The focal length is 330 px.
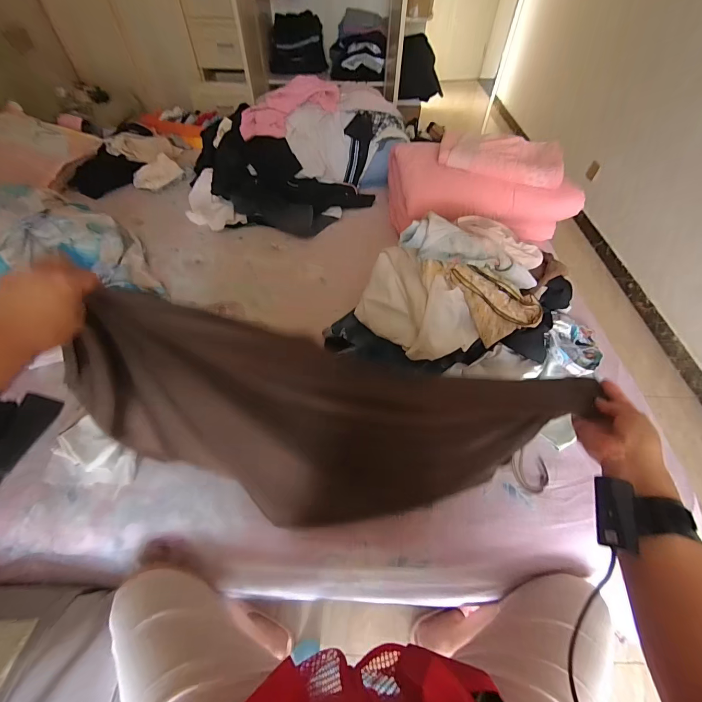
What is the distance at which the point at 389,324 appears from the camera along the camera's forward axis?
29.67 inches

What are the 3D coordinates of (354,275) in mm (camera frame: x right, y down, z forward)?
(11, -235, 1017)

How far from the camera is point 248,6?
6.320 ft

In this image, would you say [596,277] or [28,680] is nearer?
[28,680]

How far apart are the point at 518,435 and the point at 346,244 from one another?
799mm

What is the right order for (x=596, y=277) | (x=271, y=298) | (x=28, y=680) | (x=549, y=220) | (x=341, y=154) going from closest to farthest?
(x=28, y=680), (x=271, y=298), (x=549, y=220), (x=341, y=154), (x=596, y=277)

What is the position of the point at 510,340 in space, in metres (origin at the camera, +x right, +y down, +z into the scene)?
(0.379, -0.025, 0.775)

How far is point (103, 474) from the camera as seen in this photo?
633 mm

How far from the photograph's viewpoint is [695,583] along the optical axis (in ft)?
0.96

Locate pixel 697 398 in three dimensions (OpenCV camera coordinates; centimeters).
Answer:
(146.1, 20.2, 137.7)

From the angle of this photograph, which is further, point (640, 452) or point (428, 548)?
point (428, 548)

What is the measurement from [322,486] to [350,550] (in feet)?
0.42

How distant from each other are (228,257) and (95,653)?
976 millimetres

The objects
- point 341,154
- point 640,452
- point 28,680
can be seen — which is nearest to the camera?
point 640,452

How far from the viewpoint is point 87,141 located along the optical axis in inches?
60.78

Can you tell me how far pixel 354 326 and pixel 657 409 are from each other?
4.653 feet

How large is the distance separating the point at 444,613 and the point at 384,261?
0.94 m

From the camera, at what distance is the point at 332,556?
622 millimetres

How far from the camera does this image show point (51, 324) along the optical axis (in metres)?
0.32

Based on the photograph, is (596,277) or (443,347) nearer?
(443,347)

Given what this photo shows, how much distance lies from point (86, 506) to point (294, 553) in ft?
1.42

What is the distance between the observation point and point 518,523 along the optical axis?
0.63 m

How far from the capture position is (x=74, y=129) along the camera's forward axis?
1.51 m
